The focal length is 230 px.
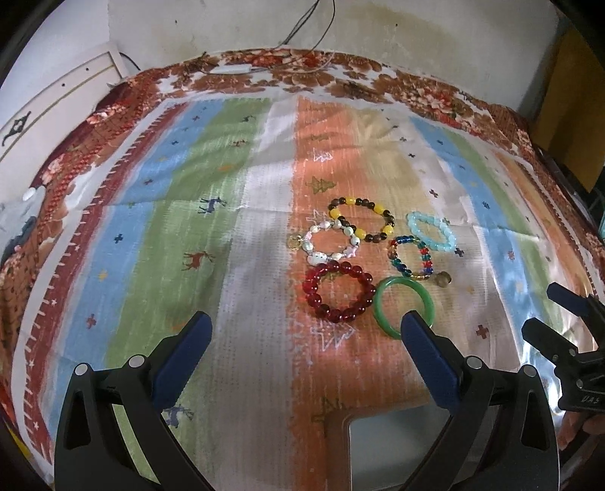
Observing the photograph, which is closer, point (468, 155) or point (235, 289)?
point (235, 289)

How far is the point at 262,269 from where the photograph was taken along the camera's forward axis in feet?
0.773

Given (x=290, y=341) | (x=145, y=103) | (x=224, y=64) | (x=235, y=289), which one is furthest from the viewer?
(x=224, y=64)

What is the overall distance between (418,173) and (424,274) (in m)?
0.211

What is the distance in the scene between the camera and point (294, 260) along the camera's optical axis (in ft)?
0.811

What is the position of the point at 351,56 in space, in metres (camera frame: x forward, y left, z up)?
(0.653, -0.170, 0.743)

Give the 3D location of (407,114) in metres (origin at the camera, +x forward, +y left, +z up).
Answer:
(0.542, -0.290, 0.389)

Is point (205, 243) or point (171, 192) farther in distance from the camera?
point (171, 192)

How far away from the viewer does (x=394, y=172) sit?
0.361 metres

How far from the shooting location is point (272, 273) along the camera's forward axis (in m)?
0.235

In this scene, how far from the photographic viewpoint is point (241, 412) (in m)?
0.152

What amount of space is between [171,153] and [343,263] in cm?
35.0

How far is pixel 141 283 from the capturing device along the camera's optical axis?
0.677 ft

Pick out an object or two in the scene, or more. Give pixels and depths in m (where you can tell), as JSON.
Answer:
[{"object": "red bead bracelet", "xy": [337, 292]}, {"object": "green bangle", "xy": [403, 304]}, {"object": "striped bed cover", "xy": [246, 234], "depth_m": 0.259}]

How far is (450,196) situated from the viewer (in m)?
0.341

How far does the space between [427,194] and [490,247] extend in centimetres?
14.1

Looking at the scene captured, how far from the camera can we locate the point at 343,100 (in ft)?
1.742

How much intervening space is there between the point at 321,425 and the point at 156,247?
0.255 metres
